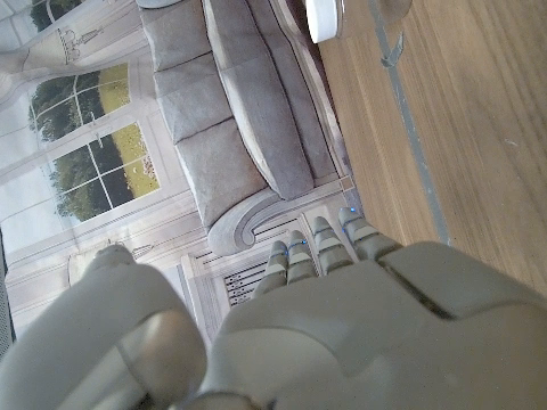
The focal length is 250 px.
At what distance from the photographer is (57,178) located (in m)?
0.57

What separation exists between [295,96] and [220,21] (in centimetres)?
27.2

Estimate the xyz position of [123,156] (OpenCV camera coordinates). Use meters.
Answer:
(-0.337, -0.099, 0.561)

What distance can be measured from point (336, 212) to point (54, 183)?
64.0cm

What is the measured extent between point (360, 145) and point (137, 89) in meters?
0.50

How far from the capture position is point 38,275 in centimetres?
56.1

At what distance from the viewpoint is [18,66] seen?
641 mm

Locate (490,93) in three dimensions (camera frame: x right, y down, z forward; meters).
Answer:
(0.131, -0.061, 0.160)

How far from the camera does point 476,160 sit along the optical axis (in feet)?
0.60

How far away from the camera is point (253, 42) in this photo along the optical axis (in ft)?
1.93

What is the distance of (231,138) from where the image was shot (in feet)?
1.80

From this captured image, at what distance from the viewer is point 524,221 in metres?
0.15

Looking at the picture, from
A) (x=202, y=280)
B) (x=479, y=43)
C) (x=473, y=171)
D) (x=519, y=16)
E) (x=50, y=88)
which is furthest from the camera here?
(x=50, y=88)

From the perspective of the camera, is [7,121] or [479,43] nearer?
[479,43]

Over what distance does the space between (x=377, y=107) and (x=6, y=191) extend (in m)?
0.81

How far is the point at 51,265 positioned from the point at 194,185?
14.96 inches

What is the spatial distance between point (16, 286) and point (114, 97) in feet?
1.52

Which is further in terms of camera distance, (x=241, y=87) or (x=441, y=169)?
(x=241, y=87)

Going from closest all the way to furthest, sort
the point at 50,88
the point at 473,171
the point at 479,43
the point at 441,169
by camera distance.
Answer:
the point at 479,43 < the point at 473,171 < the point at 441,169 < the point at 50,88

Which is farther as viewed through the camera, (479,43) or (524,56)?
(479,43)

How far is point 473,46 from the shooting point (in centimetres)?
16.5

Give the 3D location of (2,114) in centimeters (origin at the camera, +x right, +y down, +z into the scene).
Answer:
(-68.4, -20.9, 62.5)

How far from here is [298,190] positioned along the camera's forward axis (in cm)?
53.2
